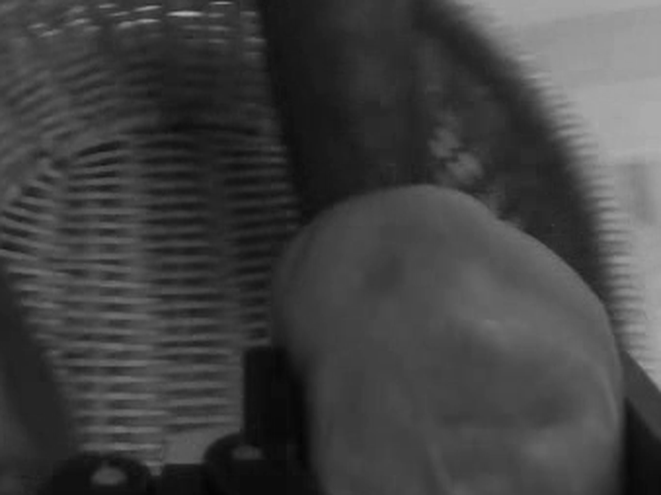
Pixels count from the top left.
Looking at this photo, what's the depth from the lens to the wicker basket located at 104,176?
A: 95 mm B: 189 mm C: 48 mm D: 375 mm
D
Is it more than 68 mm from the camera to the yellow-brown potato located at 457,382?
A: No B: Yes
B
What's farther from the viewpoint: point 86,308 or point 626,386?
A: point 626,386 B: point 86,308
B
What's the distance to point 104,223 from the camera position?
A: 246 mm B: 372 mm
B
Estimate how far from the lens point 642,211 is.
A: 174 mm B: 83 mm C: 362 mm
C
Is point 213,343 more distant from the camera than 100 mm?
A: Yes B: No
A
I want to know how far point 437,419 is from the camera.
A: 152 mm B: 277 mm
A
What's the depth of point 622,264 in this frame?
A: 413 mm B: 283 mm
B
